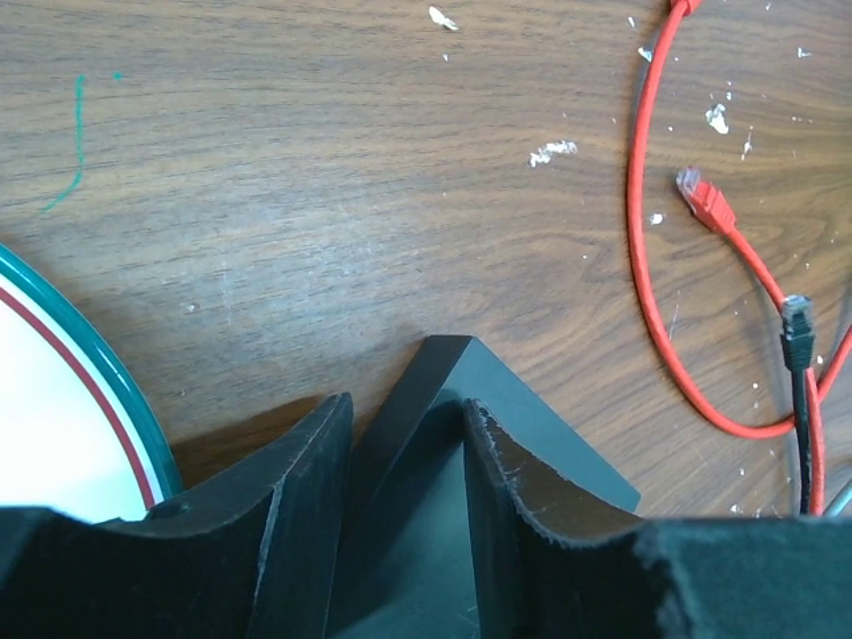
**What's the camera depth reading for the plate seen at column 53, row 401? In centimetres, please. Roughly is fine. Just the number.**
10

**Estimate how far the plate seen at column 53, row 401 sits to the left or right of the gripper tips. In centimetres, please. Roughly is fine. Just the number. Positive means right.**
-7

